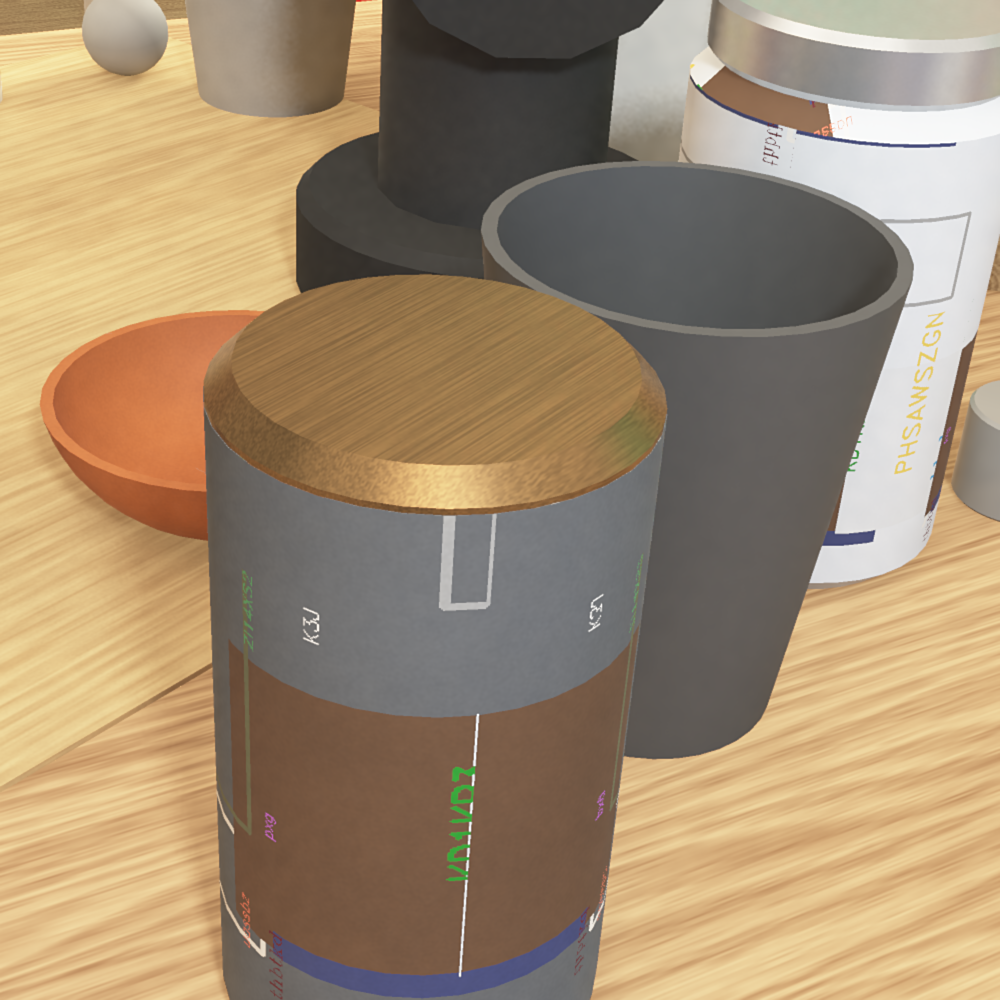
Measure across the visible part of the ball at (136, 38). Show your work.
Real size ≈ 3.3 cm
Opposite edges: (83, 38), (167, 38)
Size in pixels = 167 − 83 = 84 px
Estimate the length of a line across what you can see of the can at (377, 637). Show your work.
Real size ≈ 6.3 cm
Opposite edges: (211, 637), (638, 637)
Size in pixels = 638 − 211 = 427 px
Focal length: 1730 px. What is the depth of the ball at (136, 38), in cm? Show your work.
Depth = focal length × real size ÷ size in pixels = 1730 × 3.3 ÷ 84 = 68.0 cm
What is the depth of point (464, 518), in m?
0.22
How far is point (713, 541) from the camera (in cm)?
32.6
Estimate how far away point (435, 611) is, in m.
0.23
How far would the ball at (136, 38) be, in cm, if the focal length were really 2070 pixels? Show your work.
Depth = focal length × real size ÷ size in pixels = 2070 × 3.3 ÷ 84 = 81.3 cm
